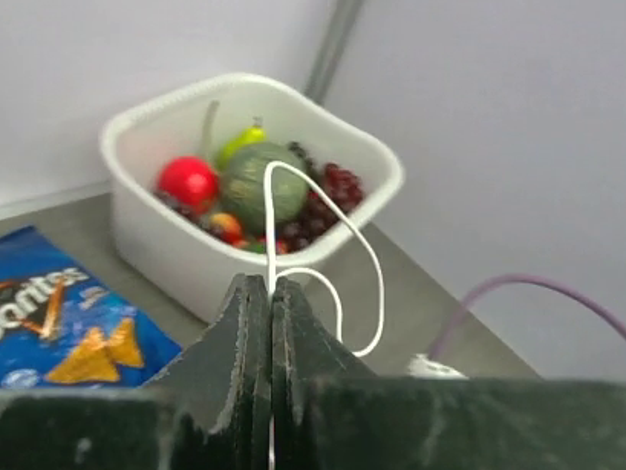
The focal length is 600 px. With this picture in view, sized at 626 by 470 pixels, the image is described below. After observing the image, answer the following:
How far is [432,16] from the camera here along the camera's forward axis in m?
0.829

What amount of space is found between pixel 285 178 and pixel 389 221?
274mm

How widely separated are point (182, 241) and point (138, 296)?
0.411ft

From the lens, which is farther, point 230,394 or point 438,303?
point 438,303

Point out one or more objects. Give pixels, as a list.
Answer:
- white cable [270,218]

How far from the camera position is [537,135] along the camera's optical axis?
77.2cm

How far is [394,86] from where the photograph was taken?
0.903 meters

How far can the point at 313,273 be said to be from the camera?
2.242 feet

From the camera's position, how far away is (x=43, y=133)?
703 mm

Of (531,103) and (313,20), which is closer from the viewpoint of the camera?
(531,103)

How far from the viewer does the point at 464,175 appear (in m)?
0.859

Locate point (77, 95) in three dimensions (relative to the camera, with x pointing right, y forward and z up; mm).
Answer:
(-283, 702, 167)

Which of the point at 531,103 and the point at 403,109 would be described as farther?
the point at 403,109

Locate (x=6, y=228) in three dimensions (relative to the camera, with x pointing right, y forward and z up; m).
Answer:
(-0.362, 0.691, 0.007)

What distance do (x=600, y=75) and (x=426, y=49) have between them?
240 mm

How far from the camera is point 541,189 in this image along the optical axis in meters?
0.789

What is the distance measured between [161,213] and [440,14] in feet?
1.600

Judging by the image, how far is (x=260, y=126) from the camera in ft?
2.822
